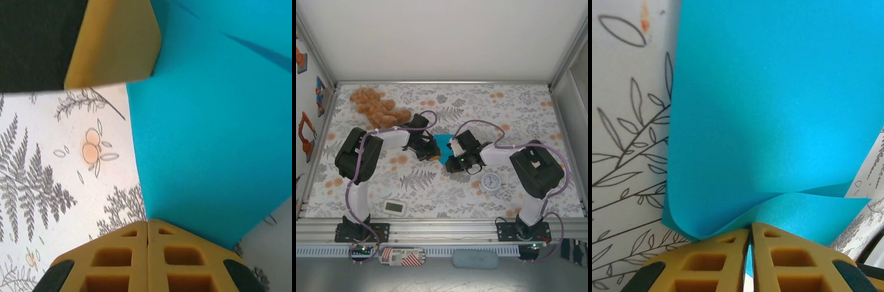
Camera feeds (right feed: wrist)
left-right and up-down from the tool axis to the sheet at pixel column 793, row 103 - 0.015 m to the right, 0.051 m up
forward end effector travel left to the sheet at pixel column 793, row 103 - 0.006 m
